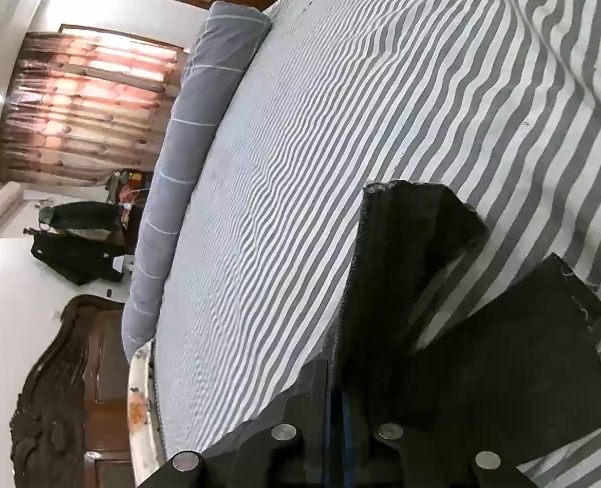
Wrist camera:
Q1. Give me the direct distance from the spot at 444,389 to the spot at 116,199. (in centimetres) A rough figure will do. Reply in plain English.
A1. The distance from the spot at 444,389 to the spot at 116,199 is 362 cm.

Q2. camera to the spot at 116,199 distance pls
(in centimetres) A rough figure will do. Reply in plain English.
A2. The spot at 116,199 is at a depth of 304 cm.

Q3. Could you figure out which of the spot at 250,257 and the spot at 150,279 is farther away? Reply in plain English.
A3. Given the spot at 250,257 and the spot at 150,279, the farther one from the lens is the spot at 150,279.

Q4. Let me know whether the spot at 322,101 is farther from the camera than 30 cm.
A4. yes

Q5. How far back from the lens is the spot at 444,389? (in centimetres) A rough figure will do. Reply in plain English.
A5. The depth at the spot at 444,389 is 16 cm.

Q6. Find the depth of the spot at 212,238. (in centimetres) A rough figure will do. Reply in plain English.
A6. The estimated depth of the spot at 212,238 from the camera is 66 cm.

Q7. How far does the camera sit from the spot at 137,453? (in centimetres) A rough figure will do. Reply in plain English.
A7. The spot at 137,453 sits 78 cm from the camera.

